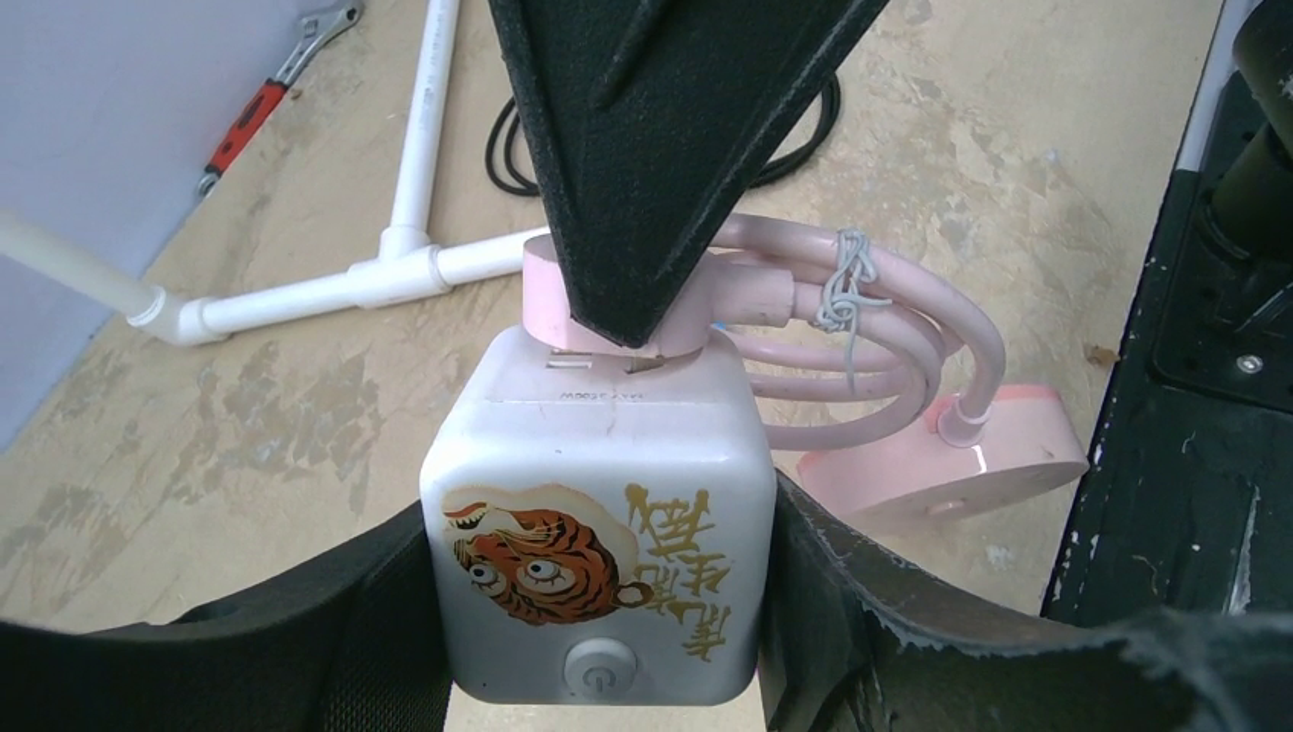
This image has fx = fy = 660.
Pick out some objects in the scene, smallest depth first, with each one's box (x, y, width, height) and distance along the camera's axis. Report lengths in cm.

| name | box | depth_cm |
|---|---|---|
| pink coiled cable | [523, 214, 482, 237] | 13.6 |
| white pvc pipe frame | [0, 0, 547, 346] | 43.9 |

